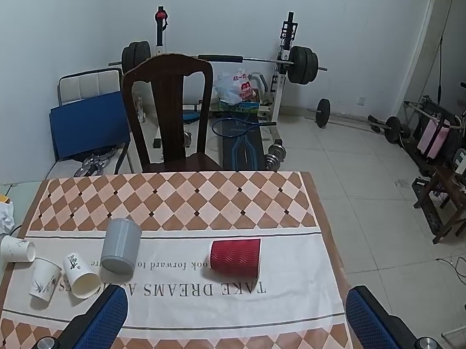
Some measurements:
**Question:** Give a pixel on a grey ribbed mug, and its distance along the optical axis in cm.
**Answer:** 120,246, 46.4 cm

